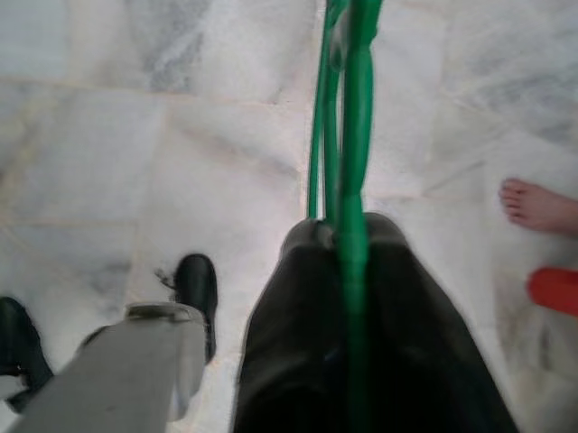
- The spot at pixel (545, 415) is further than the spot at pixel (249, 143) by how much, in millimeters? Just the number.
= 189
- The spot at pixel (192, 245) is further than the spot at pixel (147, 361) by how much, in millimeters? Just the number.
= 393
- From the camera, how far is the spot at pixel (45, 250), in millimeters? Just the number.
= 602
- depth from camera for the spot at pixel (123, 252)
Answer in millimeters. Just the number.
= 621
